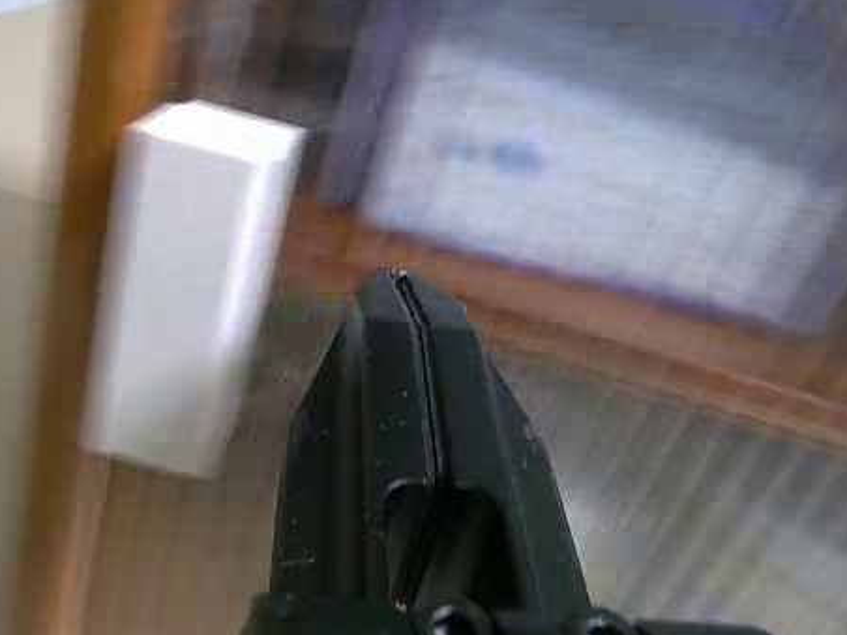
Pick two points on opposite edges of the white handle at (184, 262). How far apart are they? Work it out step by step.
True size ≈ 5.4 cm
Endpoints: (137, 463), (222, 106)
Size in the image = sqrt((222 - 137)^2 + (463 - 106)^2) = 367 px
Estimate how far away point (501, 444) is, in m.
0.074
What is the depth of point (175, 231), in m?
0.098
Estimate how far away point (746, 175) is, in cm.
11.6
